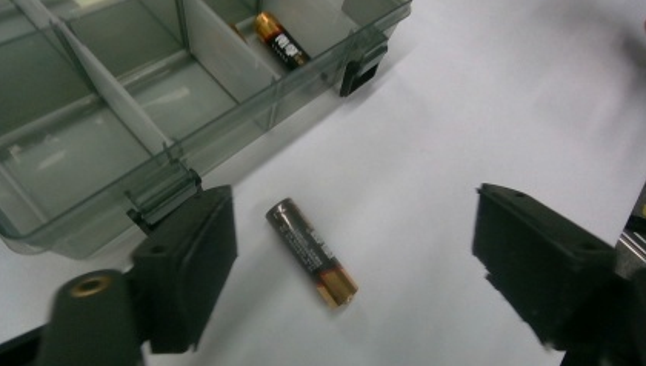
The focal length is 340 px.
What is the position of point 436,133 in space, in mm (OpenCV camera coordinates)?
(67, -30, 198)

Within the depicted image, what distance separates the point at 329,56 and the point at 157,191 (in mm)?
92

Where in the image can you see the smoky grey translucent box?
(113, 97)

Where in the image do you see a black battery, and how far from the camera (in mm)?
(309,251), 137 mm

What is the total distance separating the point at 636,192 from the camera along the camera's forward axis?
225 millimetres

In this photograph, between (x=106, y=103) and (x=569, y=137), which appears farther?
(x=569, y=137)

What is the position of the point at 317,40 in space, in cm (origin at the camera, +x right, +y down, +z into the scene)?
(-0.3, -7.4, 17.3)

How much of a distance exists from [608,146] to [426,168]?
0.504ft

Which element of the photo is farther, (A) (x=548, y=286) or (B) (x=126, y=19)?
(B) (x=126, y=19)

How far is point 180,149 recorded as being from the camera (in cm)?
11.3

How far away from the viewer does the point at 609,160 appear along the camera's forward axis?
0.755 feet

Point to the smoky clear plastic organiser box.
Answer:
(136,114)

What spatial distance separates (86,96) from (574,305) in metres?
0.188

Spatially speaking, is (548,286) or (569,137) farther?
(569,137)

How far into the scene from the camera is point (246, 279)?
141 mm

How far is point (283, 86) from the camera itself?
0.138 metres

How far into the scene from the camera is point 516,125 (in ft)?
0.716

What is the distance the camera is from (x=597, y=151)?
0.755 feet

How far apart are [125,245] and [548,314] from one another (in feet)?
0.466

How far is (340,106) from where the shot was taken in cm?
18.7
